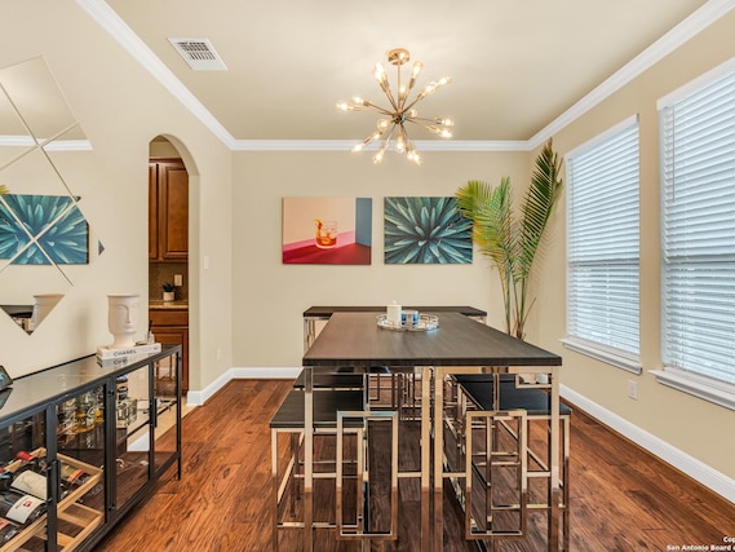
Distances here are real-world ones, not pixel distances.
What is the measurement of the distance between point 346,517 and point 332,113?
10.1ft

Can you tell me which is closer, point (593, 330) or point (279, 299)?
point (593, 330)

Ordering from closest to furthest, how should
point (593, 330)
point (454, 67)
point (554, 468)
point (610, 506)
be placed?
point (554, 468), point (610, 506), point (454, 67), point (593, 330)

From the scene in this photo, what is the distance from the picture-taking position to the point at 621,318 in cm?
292

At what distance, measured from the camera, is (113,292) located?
2267mm

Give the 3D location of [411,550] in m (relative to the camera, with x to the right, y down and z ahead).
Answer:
(0.19, 1.18, 1.69)

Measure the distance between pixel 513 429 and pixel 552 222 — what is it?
2.04 meters

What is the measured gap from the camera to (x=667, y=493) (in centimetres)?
211

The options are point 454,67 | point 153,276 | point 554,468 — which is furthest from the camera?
point 153,276

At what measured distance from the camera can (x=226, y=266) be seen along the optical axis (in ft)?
13.7

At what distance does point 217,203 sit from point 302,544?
3.14 meters

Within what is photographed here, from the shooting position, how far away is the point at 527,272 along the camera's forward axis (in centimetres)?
404

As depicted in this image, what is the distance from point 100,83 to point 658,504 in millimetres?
3667

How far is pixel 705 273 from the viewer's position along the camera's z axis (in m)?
2.21

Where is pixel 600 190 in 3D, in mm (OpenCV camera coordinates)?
(1872, -687, 3186)

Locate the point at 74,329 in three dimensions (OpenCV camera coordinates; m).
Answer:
(-1.48, 0.27, 1.97)

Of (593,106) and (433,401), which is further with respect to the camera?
(593,106)

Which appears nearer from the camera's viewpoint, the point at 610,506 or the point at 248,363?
the point at 610,506

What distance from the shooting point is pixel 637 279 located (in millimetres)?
2770

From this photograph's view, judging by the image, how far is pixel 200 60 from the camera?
2.62 meters

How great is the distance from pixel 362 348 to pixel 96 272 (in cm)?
156

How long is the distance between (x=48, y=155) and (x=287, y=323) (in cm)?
285

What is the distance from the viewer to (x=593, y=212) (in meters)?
3.28
